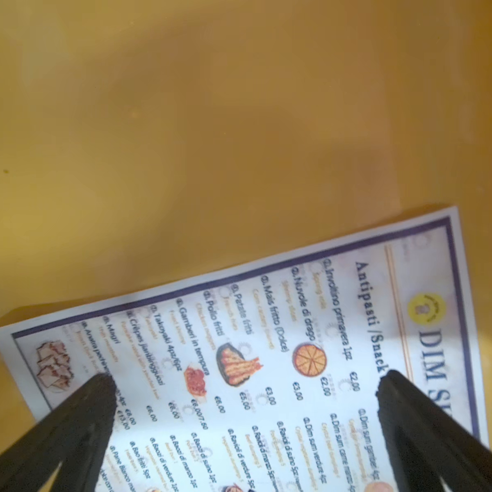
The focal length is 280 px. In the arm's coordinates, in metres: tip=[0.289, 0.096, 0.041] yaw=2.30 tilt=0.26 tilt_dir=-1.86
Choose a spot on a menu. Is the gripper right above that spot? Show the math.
Menu: at (248, 356)
Where the gripper would land: (256, 345)
Offset right in the image: about -0.004 m
Offset up in the image: about -0.006 m
Image right, in the arm's axes = (cos(yaw), sin(yaw)) = (cos(2.30), sin(2.30)) = (-0.666, 0.746)
Image up, in the arm's axes = (-sin(yaw), cos(yaw)) = (-0.746, -0.666)
Move = offset right * image right + offset up * image up = -0.004 * (-0.666, 0.746) + (-0.006) * (-0.746, -0.666) = (0.007, 0.001) m
New position = tip + move = (0.289, 0.096) + (0.007, 0.001) = (0.296, 0.097) m
Length of the move = sqrt(0.007^2 + 0.001^2) = 0.007 m
Lined up (within 0.02 m)? 0.007 < 0.02, so yes
